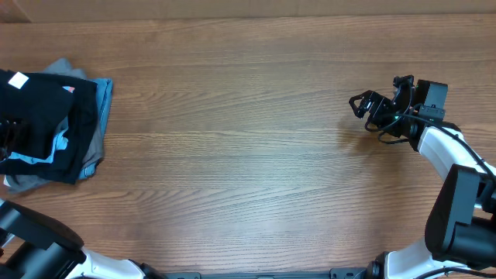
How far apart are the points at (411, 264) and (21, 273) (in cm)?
57.4
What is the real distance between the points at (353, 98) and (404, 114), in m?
0.136
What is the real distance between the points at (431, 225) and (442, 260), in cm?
4.7
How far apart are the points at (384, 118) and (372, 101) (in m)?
0.047
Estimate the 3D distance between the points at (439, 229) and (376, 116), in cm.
37.3
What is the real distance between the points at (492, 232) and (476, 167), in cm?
8.9
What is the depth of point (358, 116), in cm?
82.3
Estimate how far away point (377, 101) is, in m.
0.807
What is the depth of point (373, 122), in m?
0.810
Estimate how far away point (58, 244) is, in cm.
46.0
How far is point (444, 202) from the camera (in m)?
0.481
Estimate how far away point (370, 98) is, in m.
0.812
